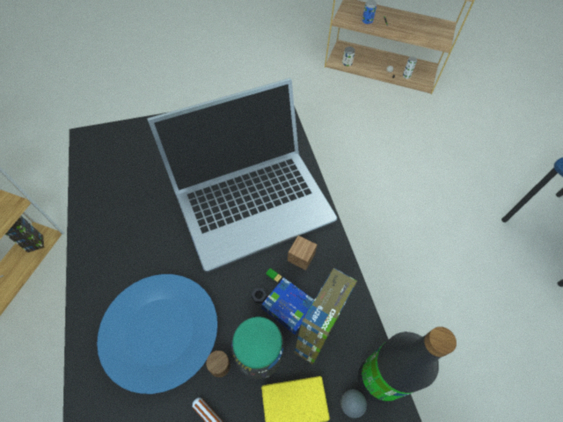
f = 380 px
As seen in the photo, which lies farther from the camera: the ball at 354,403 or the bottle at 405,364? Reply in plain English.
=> From the camera's viewpoint, the farther of the ball at 354,403 and the bottle at 405,364 is the ball.
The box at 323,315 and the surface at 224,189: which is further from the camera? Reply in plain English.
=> Between the box at 323,315 and the surface at 224,189, the more distant from the lens is the surface at 224,189.
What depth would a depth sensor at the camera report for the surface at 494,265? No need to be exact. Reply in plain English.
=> The surface at 494,265 sits 72 inches from the camera.
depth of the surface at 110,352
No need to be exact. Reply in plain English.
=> From the viewpoint of this photo, the surface at 110,352 is 27 inches away.
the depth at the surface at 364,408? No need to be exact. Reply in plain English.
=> From the look of it, the surface at 364,408 is 25 inches from the camera.
